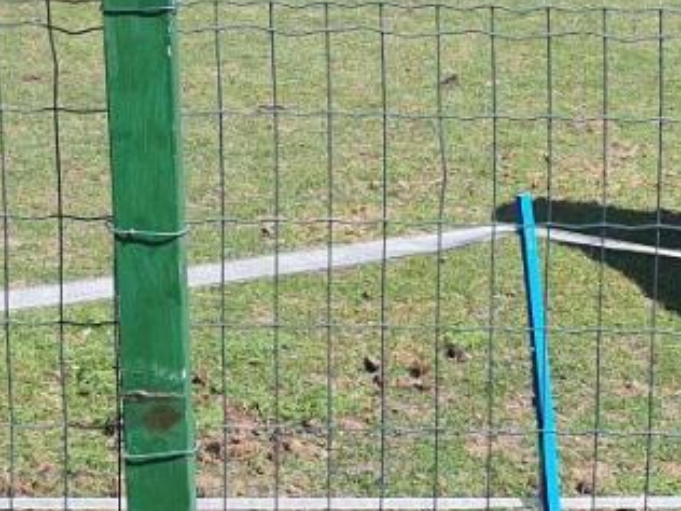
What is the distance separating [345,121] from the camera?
887 cm

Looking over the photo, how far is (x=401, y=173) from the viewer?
320 inches

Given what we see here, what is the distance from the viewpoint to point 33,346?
20.3 ft

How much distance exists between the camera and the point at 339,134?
883 centimetres

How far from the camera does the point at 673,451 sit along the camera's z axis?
5544 millimetres

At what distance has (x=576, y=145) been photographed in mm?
8695

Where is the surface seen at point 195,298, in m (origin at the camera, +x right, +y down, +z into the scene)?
(-0.48, 0.14, 6.52)

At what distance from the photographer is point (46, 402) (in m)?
5.80

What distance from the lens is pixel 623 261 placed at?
286 inches

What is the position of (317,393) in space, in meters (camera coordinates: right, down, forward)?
(-0.07, 0.41, 5.87)

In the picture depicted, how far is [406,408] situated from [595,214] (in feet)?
7.42

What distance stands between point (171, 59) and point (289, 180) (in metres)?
5.50

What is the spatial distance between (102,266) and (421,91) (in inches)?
127

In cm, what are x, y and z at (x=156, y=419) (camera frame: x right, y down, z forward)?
(-24, 22, 259)

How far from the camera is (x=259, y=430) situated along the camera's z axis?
5.47 metres
